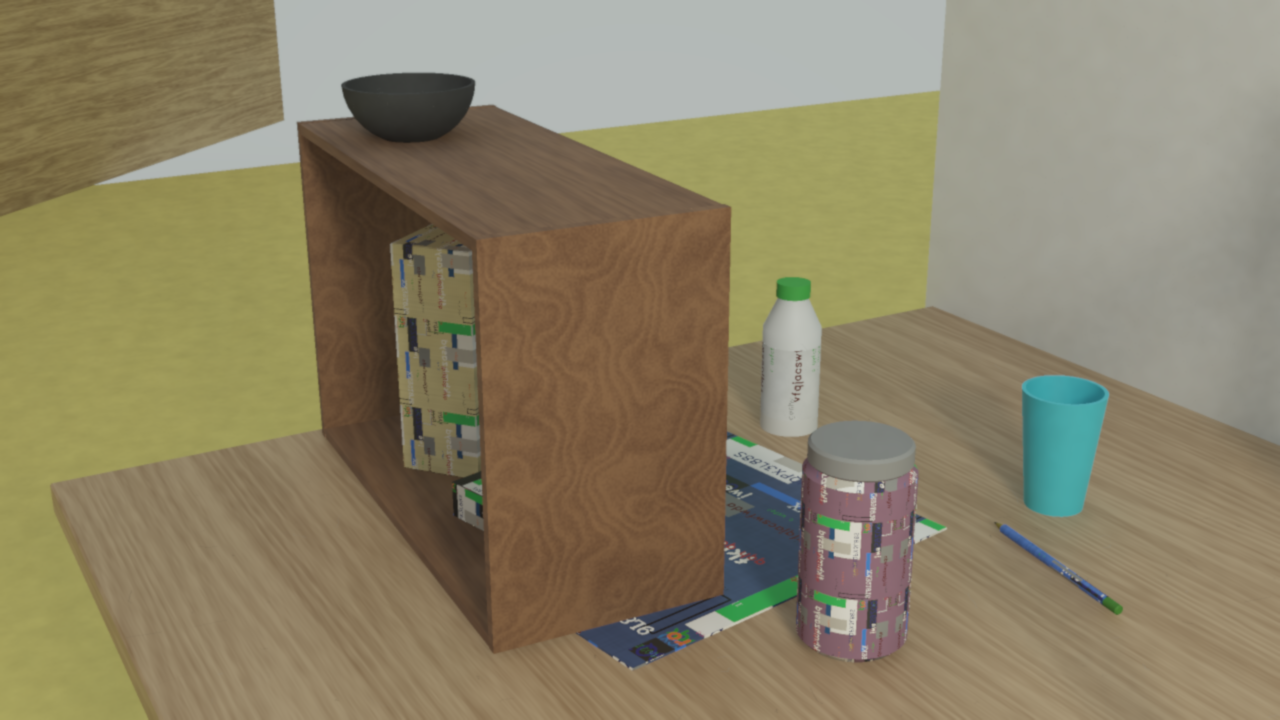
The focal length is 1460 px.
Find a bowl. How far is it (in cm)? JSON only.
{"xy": [410, 109], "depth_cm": 108.4}
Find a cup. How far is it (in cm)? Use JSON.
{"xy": [1060, 441], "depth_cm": 111.2}
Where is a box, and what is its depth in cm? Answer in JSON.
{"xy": [436, 352], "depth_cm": 115.6}
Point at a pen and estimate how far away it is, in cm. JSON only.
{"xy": [1061, 569], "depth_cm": 104.7}
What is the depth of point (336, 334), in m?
1.261
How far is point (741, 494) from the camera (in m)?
1.175
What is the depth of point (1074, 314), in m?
1.455
